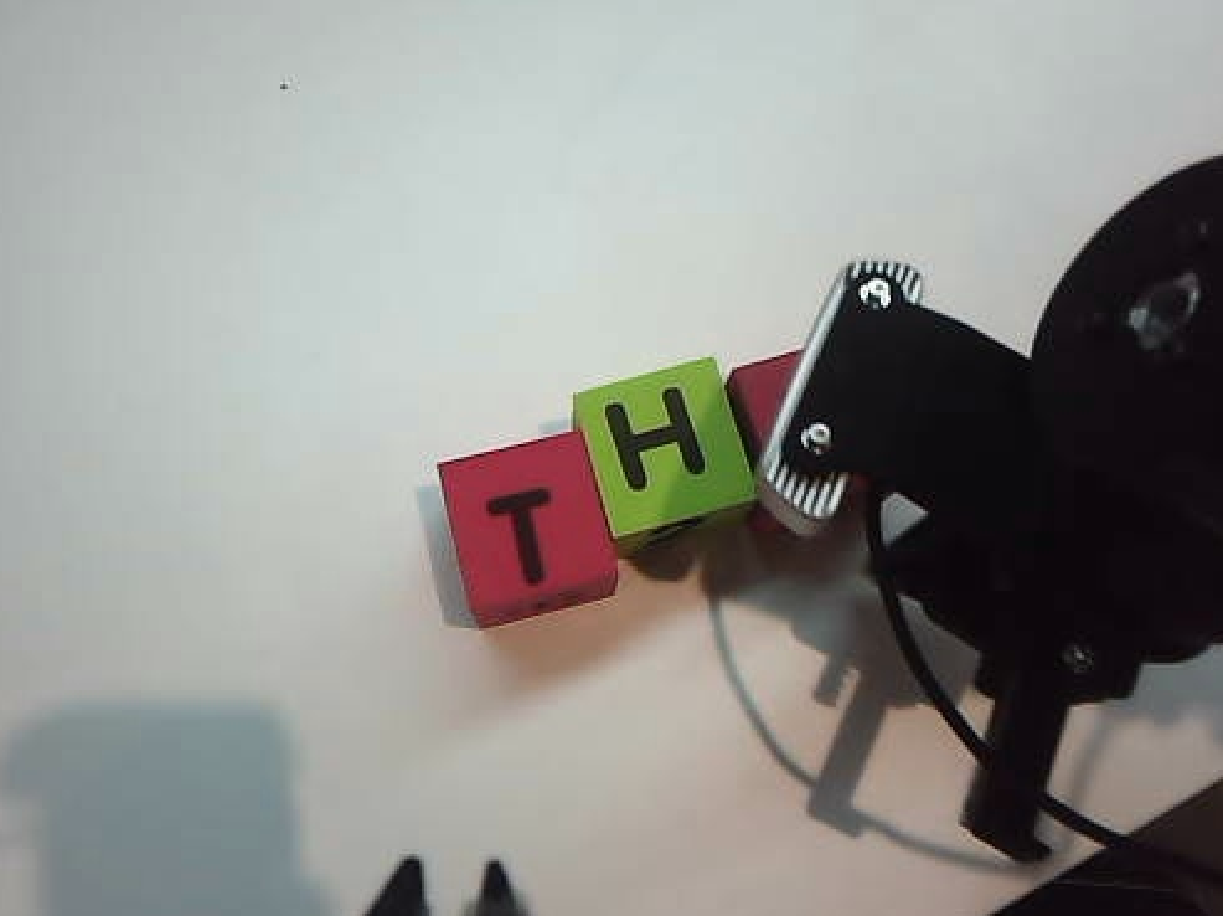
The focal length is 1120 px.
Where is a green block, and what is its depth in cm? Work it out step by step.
Position in the image: (666, 445)
Edge pixels: (640, 374), (689, 520)
Size in the image = √((689 - 640)² + (520 - 374)²) = 154 px
Real size ≈ 5.2 cm
Distance from the camera = focal length × real size / size in the image = 1120 × 5.2 / 154 = 37.8 cm
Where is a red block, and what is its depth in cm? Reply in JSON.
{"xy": [527, 532], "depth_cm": 36.6}
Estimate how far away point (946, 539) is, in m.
0.320
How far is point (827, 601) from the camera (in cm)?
40.8
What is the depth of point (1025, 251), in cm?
44.3
